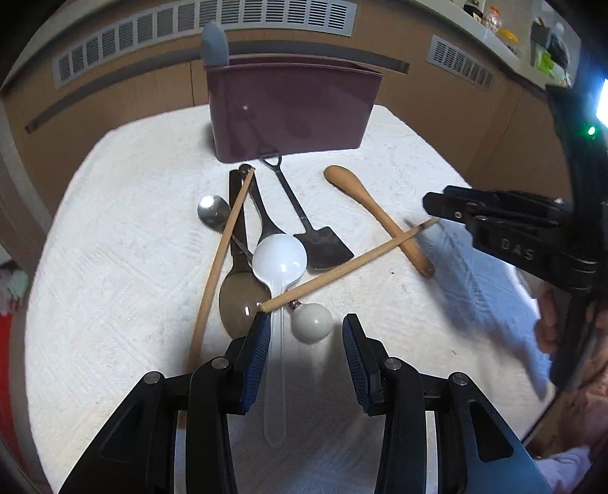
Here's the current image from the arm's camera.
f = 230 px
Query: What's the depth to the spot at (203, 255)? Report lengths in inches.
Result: Approx. 6.1 in
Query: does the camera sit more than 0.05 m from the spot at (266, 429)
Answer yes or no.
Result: Yes
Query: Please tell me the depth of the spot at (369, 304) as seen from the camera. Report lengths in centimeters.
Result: Approx. 14.8 cm
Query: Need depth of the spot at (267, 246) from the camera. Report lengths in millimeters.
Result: Approx. 145 mm
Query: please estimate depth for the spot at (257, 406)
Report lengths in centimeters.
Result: Approx. 10.5 cm
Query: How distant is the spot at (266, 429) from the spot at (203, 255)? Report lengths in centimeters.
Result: Approx. 12.0 cm
